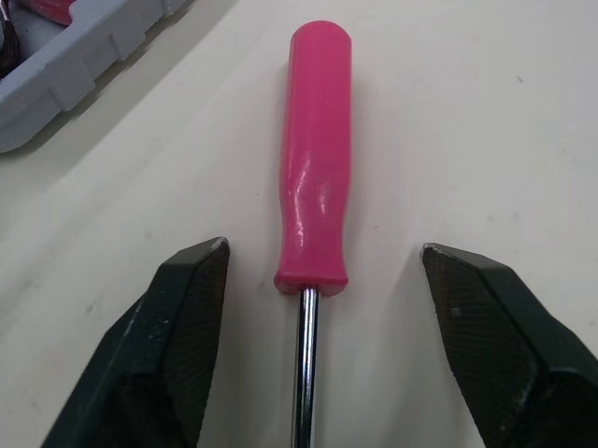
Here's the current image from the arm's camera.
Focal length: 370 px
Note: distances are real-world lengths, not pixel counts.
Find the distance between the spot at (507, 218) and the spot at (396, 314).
Close to 5 centimetres.
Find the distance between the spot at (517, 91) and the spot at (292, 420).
Close to 13 centimetres.
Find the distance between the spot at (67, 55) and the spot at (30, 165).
Close to 3 centimetres.
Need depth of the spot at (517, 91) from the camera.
The depth is 13 centimetres.
